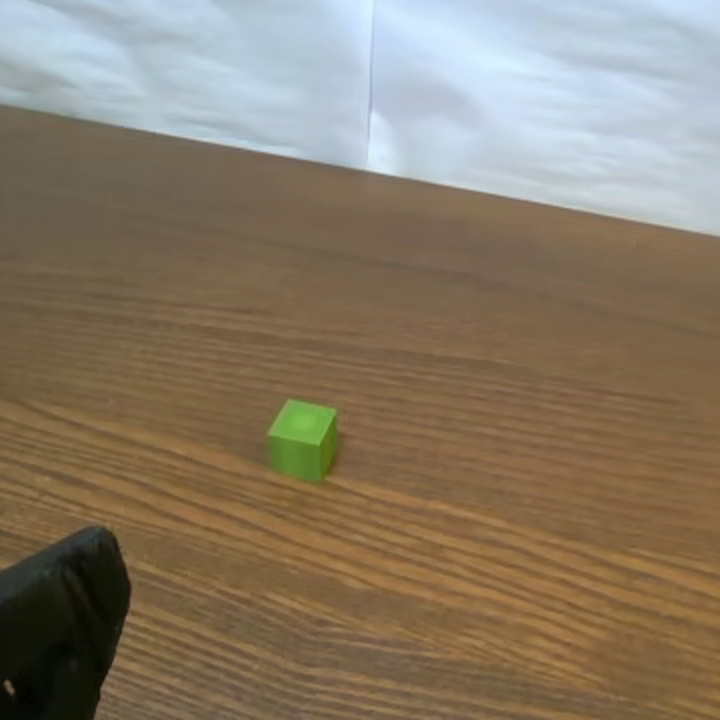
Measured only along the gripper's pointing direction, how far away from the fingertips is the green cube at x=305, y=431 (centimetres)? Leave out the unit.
19.2
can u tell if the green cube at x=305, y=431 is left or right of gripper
left
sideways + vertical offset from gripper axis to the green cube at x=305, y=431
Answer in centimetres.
7.0 left, 10.5 down
